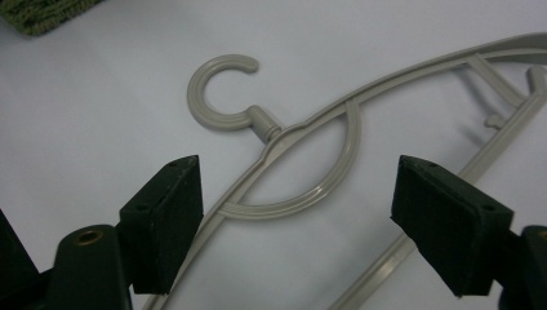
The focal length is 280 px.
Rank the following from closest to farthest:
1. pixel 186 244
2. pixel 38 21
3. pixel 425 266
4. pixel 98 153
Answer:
1. pixel 186 244
2. pixel 425 266
3. pixel 98 153
4. pixel 38 21

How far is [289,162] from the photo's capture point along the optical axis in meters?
0.194

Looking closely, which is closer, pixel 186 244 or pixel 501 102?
pixel 186 244

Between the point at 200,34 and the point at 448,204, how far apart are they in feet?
0.716

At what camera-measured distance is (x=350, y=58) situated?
0.729ft

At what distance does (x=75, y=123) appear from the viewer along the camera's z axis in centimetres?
20.2

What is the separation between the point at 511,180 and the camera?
0.192m

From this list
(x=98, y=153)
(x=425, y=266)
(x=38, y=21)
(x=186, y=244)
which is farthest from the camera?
(x=38, y=21)

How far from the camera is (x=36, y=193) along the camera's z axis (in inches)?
7.30

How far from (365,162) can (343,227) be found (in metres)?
0.048

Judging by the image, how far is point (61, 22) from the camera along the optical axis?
9.06 inches

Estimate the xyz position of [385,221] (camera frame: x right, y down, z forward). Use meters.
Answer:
(0.073, 0.043, 0.182)

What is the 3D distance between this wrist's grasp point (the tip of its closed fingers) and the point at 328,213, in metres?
0.083

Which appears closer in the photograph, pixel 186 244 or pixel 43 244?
pixel 186 244

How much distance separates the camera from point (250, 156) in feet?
0.641

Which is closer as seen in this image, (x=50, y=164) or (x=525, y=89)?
(x=50, y=164)

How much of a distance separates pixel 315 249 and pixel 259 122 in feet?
0.301

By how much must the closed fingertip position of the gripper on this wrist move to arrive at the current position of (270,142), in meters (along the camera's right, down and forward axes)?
(-0.011, -0.014, 0.074)

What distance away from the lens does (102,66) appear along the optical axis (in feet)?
0.716

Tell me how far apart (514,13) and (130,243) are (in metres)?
0.326

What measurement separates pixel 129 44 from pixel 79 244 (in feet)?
0.685

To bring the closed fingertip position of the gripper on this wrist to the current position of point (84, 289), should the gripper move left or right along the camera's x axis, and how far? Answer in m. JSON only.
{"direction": "left", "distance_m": 0.043}

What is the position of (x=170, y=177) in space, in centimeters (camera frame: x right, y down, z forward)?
(-3.0, 0.7, 8.2)

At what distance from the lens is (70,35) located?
0.227 m

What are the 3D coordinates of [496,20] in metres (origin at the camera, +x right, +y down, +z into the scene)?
(0.189, -0.114, 0.236)

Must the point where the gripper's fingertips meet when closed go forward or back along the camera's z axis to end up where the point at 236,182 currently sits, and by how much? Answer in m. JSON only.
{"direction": "forward", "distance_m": 0.070}

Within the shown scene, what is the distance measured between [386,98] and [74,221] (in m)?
0.232
